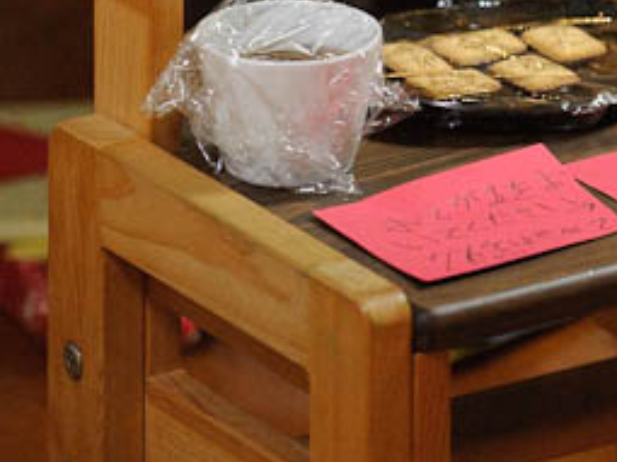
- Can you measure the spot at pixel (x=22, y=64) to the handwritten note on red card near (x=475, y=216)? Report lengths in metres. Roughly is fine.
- Estimated: 0.9 m.
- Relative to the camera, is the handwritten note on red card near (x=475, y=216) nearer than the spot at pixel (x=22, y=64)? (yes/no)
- yes
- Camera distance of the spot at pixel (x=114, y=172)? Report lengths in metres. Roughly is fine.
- Roughly 1.6 m.
